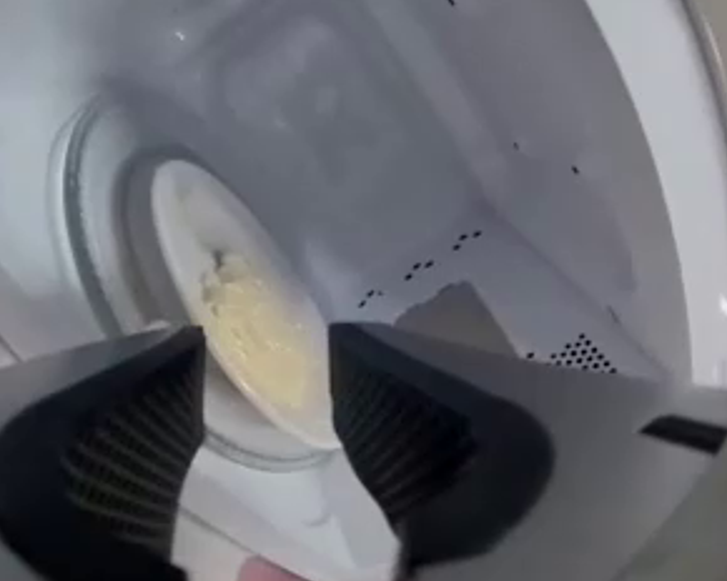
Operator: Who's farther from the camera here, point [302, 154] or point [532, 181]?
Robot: Of point [302, 154] and point [532, 181], the one sitting further away is point [302, 154].
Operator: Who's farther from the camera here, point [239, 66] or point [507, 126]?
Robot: Of point [239, 66] and point [507, 126], the one sitting further away is point [239, 66].
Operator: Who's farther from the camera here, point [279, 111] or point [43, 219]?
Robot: Of point [279, 111] and point [43, 219], the one sitting further away is point [279, 111].
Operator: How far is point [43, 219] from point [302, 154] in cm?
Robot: The straight-line distance between point [43, 219] and point [302, 154] is 25.0 centimetres.
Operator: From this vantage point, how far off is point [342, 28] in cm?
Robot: Looking through the camera, point [342, 28] is about 26.8 centimetres away.
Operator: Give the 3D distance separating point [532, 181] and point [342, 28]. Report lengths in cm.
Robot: The actual distance between point [532, 181] and point [342, 28] is close to 19.3 centimetres.
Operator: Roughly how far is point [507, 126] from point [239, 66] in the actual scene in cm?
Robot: The distance of point [507, 126] from point [239, 66] is about 22.3 centimetres.
